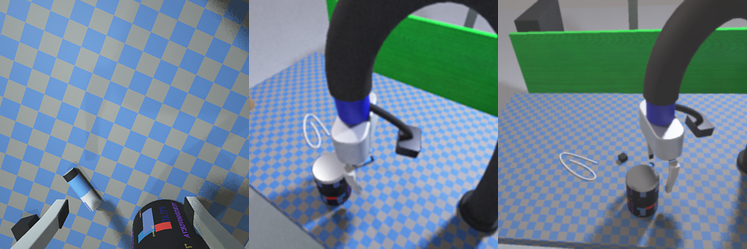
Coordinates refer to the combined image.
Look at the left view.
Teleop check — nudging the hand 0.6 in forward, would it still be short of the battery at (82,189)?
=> Yes.
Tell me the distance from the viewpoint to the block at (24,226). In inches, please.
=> 7
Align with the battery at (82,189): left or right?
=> left
